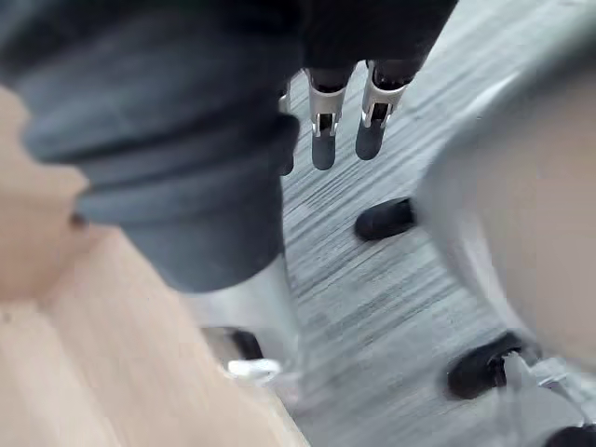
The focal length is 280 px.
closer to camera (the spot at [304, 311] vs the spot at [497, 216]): the spot at [497, 216]
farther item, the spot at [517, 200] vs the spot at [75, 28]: the spot at [517, 200]
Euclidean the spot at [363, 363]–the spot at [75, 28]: 0.63 m
